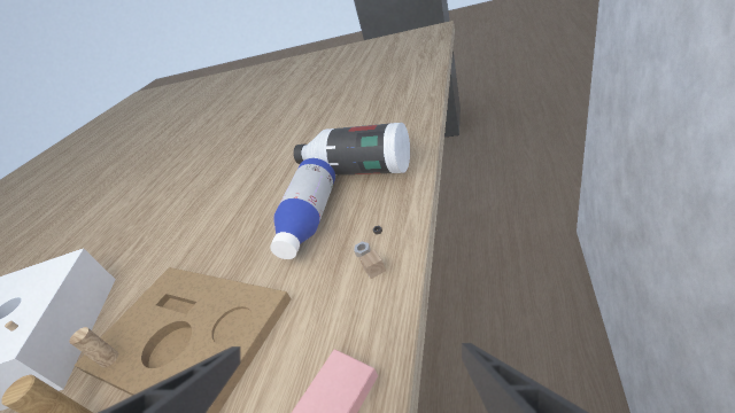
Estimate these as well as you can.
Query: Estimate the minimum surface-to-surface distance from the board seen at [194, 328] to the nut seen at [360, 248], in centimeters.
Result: 8.2
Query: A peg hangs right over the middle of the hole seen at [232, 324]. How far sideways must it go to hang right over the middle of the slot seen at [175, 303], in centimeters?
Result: 9.2
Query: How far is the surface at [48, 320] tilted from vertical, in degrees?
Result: 0
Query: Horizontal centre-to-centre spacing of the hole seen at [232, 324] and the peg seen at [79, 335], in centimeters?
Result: 13.1
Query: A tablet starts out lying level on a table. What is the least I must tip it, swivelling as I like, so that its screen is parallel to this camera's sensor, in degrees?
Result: 53
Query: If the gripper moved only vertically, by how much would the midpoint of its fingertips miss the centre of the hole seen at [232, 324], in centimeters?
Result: 21.4
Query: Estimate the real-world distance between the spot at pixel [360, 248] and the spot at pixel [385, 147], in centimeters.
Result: 13.9
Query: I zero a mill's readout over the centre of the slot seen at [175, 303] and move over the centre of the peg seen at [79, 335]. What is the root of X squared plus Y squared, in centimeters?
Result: 7.6
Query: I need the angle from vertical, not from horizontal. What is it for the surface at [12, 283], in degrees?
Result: 90
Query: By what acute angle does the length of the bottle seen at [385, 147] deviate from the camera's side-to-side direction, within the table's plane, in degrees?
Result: 18
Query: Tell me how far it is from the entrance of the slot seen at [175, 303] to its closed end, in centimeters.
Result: 0.8
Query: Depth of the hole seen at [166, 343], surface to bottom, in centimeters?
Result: 1.2
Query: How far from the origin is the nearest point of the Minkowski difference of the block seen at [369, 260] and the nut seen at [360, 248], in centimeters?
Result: 1.4
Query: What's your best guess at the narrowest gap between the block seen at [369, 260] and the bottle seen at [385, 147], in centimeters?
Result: 13.9
